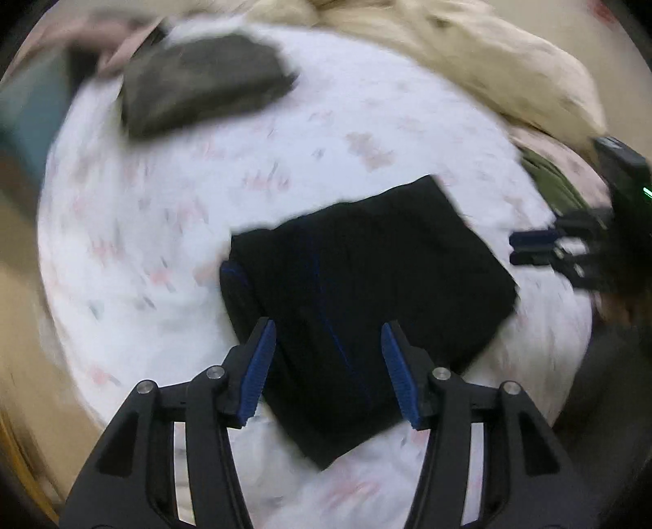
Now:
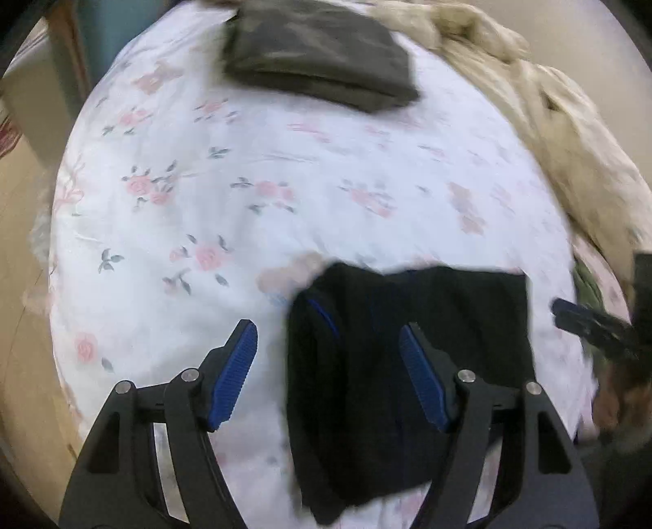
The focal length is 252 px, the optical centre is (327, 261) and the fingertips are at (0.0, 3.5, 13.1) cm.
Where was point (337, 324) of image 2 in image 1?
[248, 280]
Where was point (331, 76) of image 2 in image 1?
[208, 103]
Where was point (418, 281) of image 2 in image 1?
[313, 223]
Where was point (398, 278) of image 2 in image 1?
[289, 226]
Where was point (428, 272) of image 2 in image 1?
[321, 212]
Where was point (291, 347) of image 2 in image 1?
[230, 313]
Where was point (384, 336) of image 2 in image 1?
[306, 282]
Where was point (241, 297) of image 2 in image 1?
[188, 296]
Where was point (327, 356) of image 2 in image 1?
[248, 306]
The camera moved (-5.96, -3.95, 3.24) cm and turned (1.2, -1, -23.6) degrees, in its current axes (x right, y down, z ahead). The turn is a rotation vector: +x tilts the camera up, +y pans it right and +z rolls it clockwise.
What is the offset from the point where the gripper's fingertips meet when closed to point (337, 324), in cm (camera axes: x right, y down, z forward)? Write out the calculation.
Same point in image 1: (248, 280)
Lens distortion: small
With the camera's turn undone = (248, 280) rotated by (-1.2, 1, 23.6) degrees = (251, 253)
Disparity in x = 251 - 337 = -86 px
Pixels from centre = 251 - 327 = -76 px
Depth = (focal length * move right - pixels from centre * move ahead) / disparity = (252 * (-5.96) - (-76) * 3.24) / (-86) = (-1501.92 - (-246.24)) / (-86) = -1255.68 / (-86) = 14.6 cm
Right of the camera = (x - centre x) * depth / focal length = (337 - 327) * 14.6 / 252 = 0.6 cm
Down from the camera = (y - centre y) * depth / focal length = (324 - 261) * 14.6 / 252 = 3.6 cm
From the fingertips = (right, down, depth) - fingertips = (0.6, 3.6, 14.6) - (0.0, 3.5, 13.1) = (0.6, 0.1, 1.5) cm
Between the fingers? maybe
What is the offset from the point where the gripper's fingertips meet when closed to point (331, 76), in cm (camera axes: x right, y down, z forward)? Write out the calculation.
Same point in image 1: (208, 103)
Lens distortion: too large to triangulate
Depth by eye ≈ 23.0 cm
Right of the camera ≈ 0.4 cm
Down from the camera ≈ -21.2 cm
From the fingertips = (right, down, depth) - fingertips = (0.4, -21.2, 23.0) - (0.0, 3.5, 13.1) = (0.4, -24.7, 9.9) cm
Between the fingers? no
